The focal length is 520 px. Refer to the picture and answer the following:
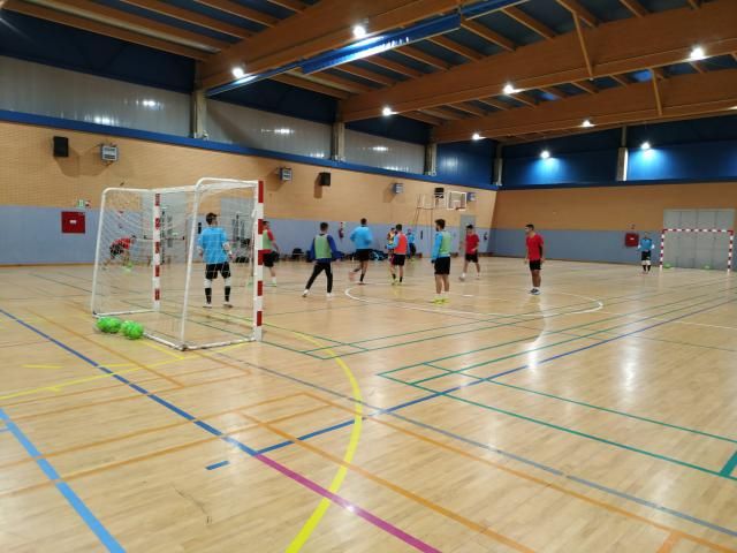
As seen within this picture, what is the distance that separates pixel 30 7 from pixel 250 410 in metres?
19.7

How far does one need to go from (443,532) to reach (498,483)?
76 centimetres

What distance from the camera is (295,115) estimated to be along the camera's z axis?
2666 cm

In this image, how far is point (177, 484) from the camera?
11.1 ft

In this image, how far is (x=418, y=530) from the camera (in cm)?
294

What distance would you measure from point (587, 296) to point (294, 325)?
9.40 metres

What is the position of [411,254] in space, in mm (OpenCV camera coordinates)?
(2579, -1341, 30797)

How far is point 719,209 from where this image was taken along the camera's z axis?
2900 cm

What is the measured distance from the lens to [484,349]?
7.58 m

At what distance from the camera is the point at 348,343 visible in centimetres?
768

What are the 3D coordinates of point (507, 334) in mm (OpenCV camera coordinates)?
(2346, 983, 8719)

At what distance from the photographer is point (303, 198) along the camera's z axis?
26938 mm

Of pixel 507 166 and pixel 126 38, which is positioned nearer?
pixel 126 38

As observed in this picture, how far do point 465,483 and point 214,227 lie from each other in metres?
8.23

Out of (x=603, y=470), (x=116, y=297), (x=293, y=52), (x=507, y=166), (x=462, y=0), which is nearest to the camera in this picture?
(x=603, y=470)

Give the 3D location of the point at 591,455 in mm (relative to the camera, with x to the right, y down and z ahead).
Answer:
(1742, 1400, 4031)

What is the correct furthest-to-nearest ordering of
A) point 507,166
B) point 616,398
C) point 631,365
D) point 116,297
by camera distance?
point 507,166 → point 116,297 → point 631,365 → point 616,398

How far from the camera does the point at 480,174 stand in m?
38.2

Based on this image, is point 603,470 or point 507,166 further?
point 507,166

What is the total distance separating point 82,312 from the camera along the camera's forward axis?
31.4 feet

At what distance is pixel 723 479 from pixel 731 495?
0.26 metres

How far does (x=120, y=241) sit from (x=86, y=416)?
13.4 metres

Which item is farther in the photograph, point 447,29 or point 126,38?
point 126,38
